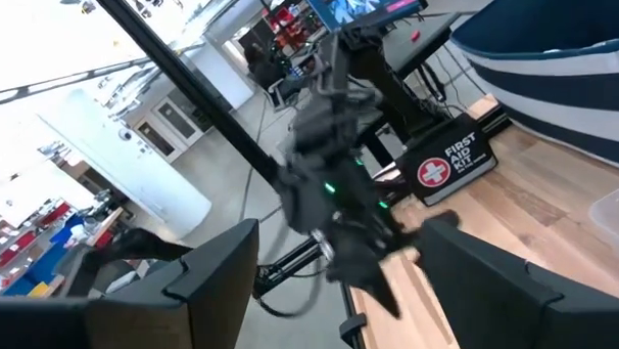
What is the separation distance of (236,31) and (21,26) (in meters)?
2.732

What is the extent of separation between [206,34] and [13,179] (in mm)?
3478

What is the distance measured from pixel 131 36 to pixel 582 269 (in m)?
0.846

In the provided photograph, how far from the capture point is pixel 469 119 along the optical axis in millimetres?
675

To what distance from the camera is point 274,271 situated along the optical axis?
3.138 ft

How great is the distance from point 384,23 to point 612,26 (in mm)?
696

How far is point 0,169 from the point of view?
447.9 centimetres

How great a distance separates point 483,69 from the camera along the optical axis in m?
0.607

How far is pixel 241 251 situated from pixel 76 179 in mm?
6051

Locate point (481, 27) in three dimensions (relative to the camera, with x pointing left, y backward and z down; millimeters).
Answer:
(-356, -679, -305)

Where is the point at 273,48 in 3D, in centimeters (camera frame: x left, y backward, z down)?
(52.1, -472.5, -179.9)

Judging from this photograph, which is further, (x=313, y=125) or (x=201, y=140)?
(x=201, y=140)

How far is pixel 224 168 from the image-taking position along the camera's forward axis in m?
5.721

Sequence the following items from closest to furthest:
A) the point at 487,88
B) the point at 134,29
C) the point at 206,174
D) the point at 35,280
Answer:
the point at 134,29
the point at 487,88
the point at 35,280
the point at 206,174

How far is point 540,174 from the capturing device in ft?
2.027

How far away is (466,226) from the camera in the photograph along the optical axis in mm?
644

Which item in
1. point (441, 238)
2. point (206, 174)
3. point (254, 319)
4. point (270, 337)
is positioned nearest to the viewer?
point (441, 238)

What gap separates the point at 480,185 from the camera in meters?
0.699

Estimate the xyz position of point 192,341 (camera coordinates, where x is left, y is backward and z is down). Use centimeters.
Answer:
(2.2, -6.1, 3.1)

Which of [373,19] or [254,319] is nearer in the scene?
[373,19]

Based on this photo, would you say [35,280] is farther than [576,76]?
Yes

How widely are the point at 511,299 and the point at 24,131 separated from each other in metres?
6.157

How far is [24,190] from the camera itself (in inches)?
182.23
